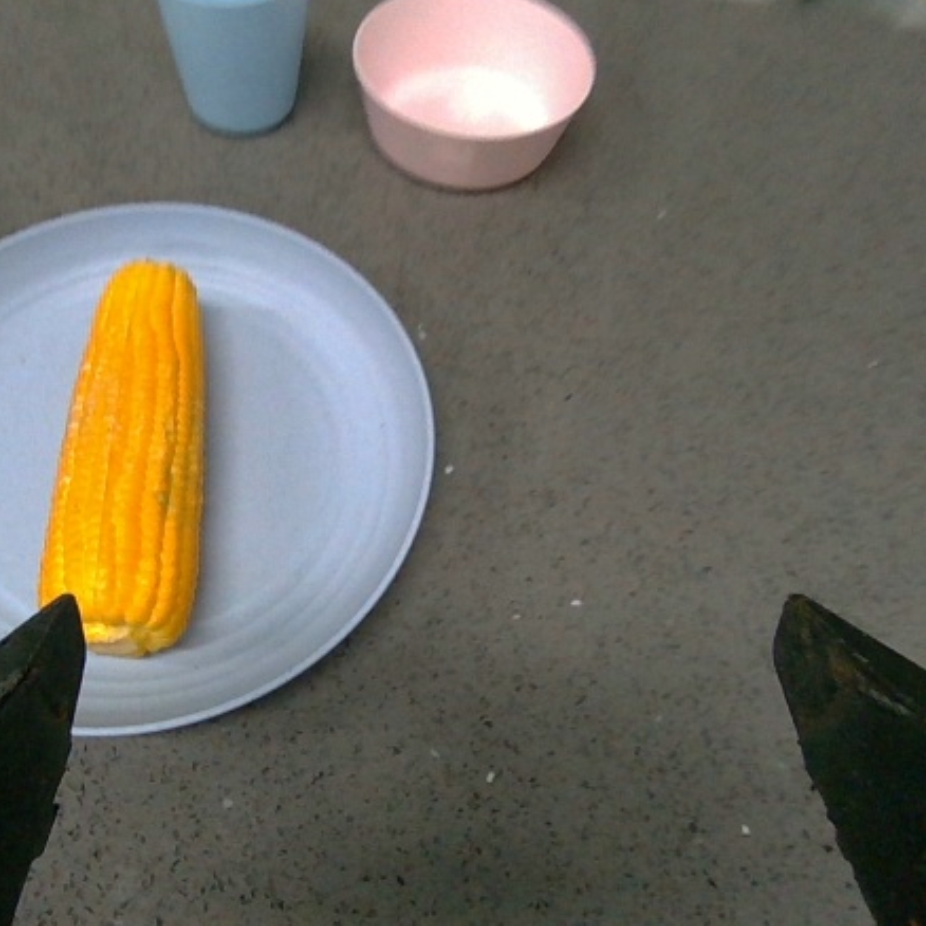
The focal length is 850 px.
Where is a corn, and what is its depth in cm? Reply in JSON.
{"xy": [121, 544], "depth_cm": 26.8}
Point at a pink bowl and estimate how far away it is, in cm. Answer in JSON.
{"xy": [474, 70], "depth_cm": 46.7}
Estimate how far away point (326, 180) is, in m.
0.43
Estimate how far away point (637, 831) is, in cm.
27.7
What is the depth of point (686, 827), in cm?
27.8
